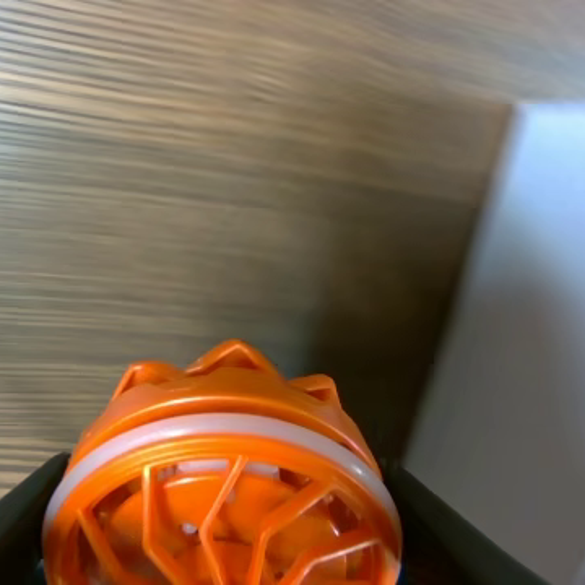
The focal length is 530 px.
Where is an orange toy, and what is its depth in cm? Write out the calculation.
Location: (220, 493)
Edges: (70, 463), (374, 463)
Apparent size = 374 - 70 = 304 px
Real size ~ 4.3 cm
Distance = focal length * real size / apparent size = 530 * 4.3 / 304 = 7.5 cm
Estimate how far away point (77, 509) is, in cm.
7.0
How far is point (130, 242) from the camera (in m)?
0.19
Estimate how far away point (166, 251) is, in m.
0.19
